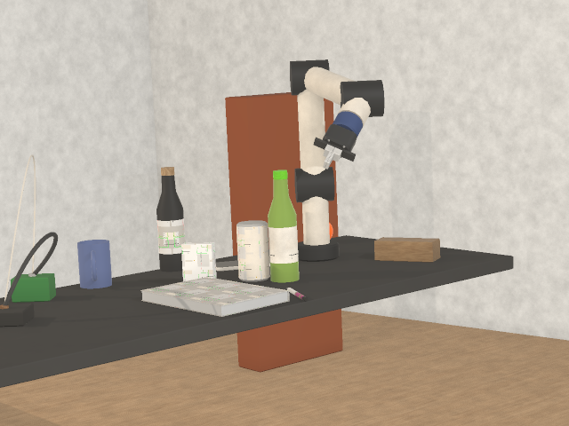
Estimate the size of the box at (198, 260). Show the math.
Real size ≈ 7.4 cm
Edges: (197, 242), (199, 278)
Apparent size = sqrt((199 - 197)^2 + (278 - 242)^2) = 36 px
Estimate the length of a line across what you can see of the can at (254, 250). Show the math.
Real size ≈ 6.3 cm
Edges: (237, 251), (267, 250)
Apparent size = sqrt((267 - 237)^2 + (251 - 250)^2) = 30 px
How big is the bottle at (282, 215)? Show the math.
Real size ≈ 23.1 cm
Edges: (280, 170), (285, 281)
Apparent size = sqrt((285 - 280)^2 + (281 - 170)^2) = 111 px
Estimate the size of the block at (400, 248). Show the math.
Real size ≈ 14.5 cm
Edges: (374, 248), (439, 250)
Apparent size = sqrt((439 - 374)^2 + (250 - 248)^2) = 65 px
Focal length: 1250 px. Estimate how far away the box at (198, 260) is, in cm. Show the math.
Depth = focal length * real size / apparent size = 1250 * 7.4 / 36 = 256.9 cm
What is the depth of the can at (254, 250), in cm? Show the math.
Depth = focal length * real size / apparent size = 1250 * 6.3 / 30 = 262.5 cm
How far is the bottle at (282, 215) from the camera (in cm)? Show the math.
Depth = focal length * real size / apparent size = 1250 * 23.1 / 111 = 260.1 cm
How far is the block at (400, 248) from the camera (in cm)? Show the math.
Depth = focal length * real size / apparent size = 1250 * 14.5 / 65 = 278.8 cm
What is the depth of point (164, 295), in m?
2.425
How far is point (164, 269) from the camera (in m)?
2.800
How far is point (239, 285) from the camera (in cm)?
248.9
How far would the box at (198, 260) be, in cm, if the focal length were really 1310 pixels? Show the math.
Depth = focal length * real size / apparent size = 1310 * 7.4 / 36 = 269.3 cm
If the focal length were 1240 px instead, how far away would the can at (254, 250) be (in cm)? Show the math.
Depth = focal length * real size / apparent size = 1240 * 6.3 / 30 = 260.4 cm
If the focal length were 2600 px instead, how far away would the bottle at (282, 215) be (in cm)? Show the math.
Depth = focal length * real size / apparent size = 2600 * 23.1 / 111 = 541.1 cm
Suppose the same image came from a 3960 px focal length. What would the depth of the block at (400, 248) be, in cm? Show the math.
Depth = focal length * real size / apparent size = 3960 * 14.5 / 65 = 883.4 cm
